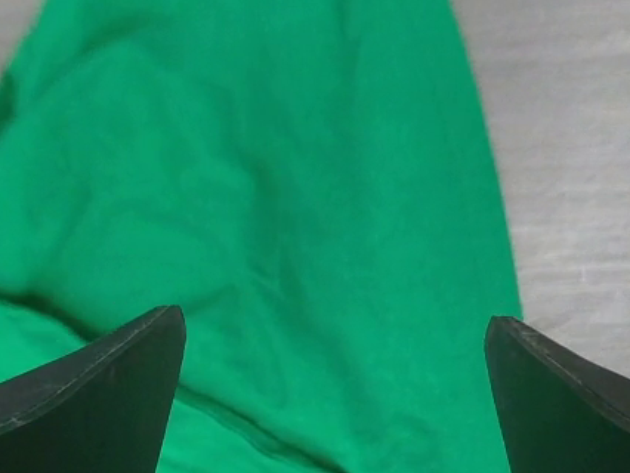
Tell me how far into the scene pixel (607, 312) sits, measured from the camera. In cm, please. 28.6
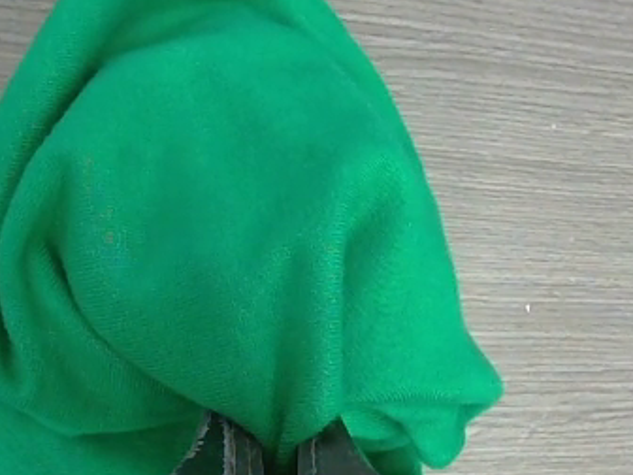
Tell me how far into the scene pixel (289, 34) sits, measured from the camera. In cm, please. 16.5
